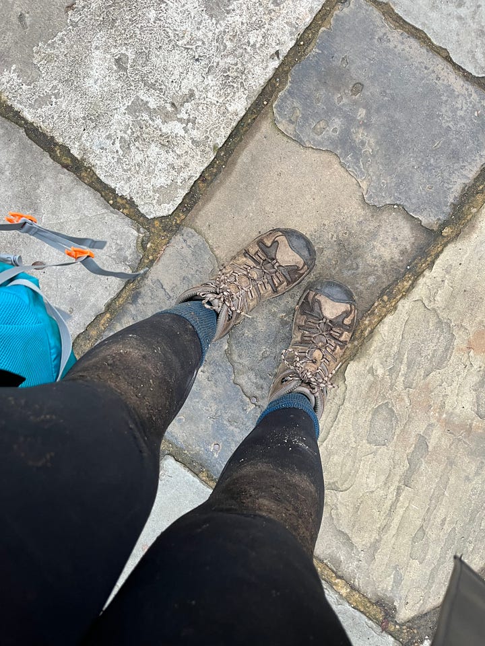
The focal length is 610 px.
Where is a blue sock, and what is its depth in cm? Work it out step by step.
Position in the image: (292, 404)
Opposite edges: (268, 404), (314, 412)
Size in the image = √((314 − 268)² + (412 − 404)²) = 47 px
Real size ≈ 7.7 cm
Depth = focal length × real size ÷ size in the image = 610 × 7.7 ÷ 47 = 99.9 cm
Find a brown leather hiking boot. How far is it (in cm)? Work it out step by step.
Position in the image: (255, 276)
Opposite edges: (177, 301), (309, 241)
Size in the image = √((309 − 177)² + (301 − 241)²) = 145 px
Real size ≈ 25.3 cm
Depth = focal length × real size ÷ size in the image = 610 × 25.3 ÷ 145 = 106.4 cm
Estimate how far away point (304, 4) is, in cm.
105.1
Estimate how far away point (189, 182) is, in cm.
109.5
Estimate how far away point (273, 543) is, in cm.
70.9
